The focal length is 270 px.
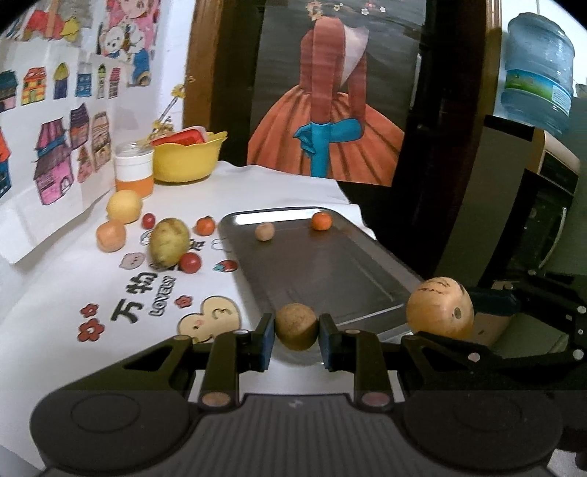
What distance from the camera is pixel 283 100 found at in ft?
2.758

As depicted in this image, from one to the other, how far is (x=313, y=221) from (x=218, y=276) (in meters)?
0.190

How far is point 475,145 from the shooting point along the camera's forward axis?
0.708 meters

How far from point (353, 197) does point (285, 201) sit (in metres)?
0.623

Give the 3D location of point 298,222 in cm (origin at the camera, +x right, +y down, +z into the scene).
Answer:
(0.3, -5.5, 45.8)

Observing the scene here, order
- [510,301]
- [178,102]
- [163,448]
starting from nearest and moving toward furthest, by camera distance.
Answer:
[163,448], [510,301], [178,102]

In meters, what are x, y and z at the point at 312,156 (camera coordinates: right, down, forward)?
(0.062, -0.368, 0.972)

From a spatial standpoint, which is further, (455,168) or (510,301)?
(455,168)

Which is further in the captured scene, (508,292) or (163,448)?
(508,292)

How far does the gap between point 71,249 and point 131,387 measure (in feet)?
1.235

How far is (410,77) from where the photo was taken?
832 mm

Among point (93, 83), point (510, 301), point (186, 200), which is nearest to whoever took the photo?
point (510, 301)

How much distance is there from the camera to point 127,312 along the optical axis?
23.4cm

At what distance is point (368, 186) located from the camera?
107.2 cm

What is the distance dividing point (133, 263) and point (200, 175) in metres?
0.329

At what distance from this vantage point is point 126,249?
0.327 meters

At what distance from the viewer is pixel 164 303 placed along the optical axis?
0.258 m

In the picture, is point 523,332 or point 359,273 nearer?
point 359,273

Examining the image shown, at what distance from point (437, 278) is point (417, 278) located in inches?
6.45

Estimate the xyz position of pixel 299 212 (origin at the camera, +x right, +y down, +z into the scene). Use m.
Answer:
(0.006, -0.074, 0.472)

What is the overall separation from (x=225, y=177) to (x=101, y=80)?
0.384 metres

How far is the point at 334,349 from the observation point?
10.4 centimetres

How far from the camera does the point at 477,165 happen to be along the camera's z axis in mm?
717
